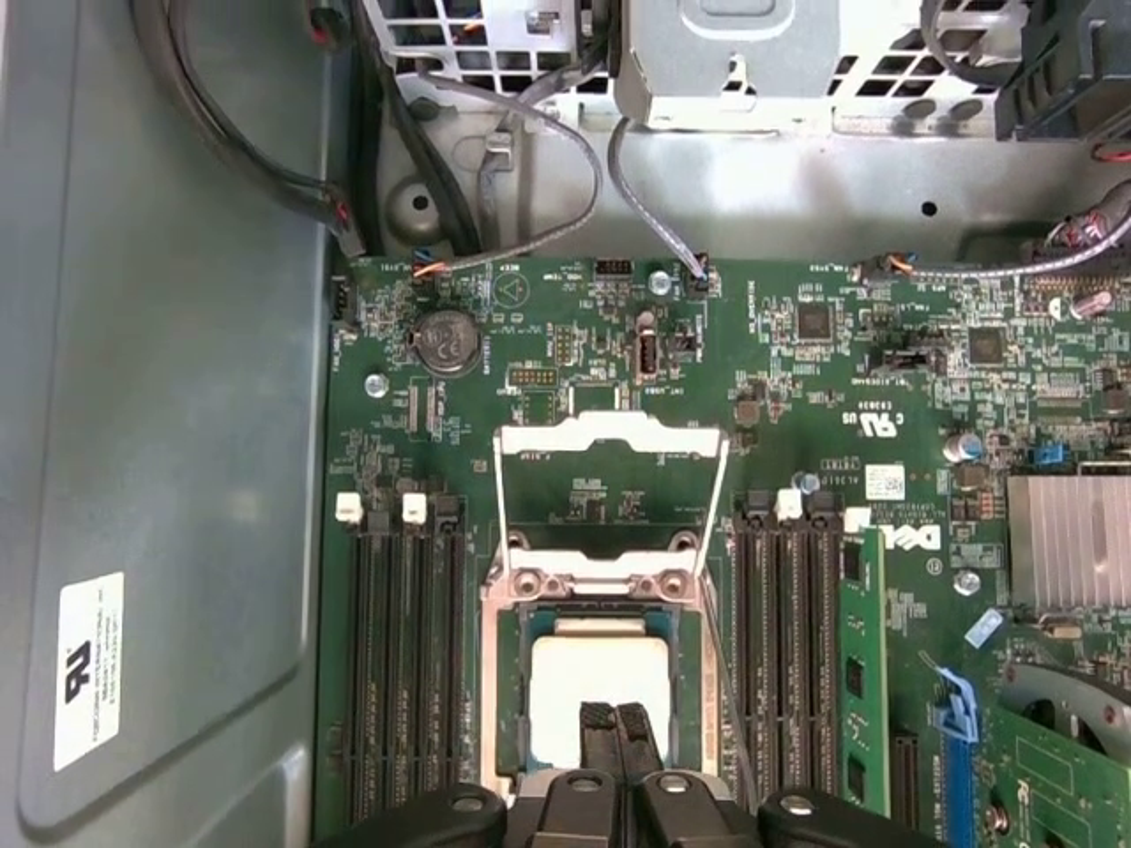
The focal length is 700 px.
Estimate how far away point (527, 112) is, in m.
0.216
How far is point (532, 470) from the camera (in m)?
0.230
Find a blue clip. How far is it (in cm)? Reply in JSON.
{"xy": [956, 714], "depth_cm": 21.3}
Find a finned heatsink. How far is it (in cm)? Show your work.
Location: (1068, 537)
Edges: (1069, 476), (1069, 608)
Size in pixels = 608 - 476 = 132 px
Real size ≈ 4.1 cm
Distance = focal length · real size / size in pixels = 700 · 4.1 / 132 = 21.7 cm
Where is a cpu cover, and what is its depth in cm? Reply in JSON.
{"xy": [610, 431], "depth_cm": 17.8}
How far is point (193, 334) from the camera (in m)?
0.155
